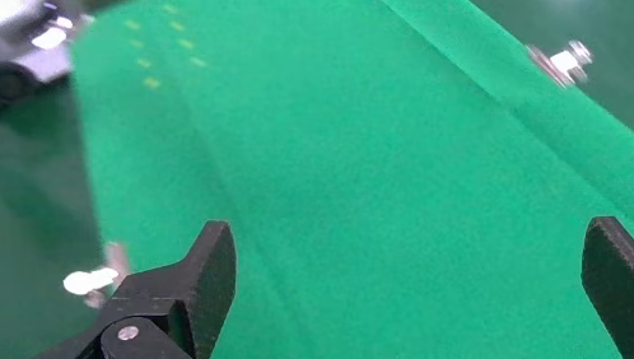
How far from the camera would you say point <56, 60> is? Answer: 77.7 in
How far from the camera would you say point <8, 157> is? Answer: 71.1 in
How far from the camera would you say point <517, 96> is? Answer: 24.7 in
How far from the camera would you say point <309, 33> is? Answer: 32.4 in
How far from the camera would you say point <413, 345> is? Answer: 19.4 in
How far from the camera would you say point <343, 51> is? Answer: 30.5 in
